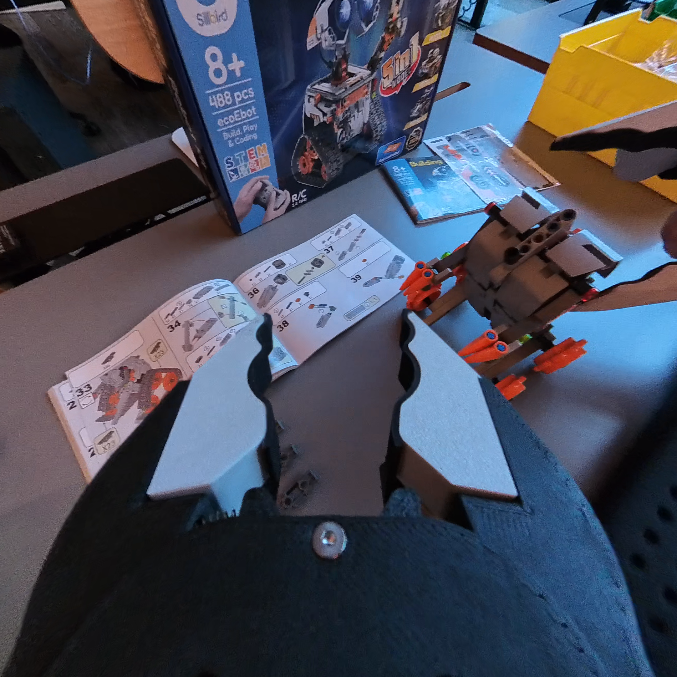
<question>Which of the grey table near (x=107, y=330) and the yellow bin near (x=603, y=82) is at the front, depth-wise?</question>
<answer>grey table</answer>
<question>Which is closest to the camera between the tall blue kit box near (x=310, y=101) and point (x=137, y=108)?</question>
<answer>tall blue kit box near (x=310, y=101)</answer>
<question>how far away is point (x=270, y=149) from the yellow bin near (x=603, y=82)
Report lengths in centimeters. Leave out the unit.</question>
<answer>46.7</answer>
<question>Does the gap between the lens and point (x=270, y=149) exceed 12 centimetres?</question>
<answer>Yes.</answer>
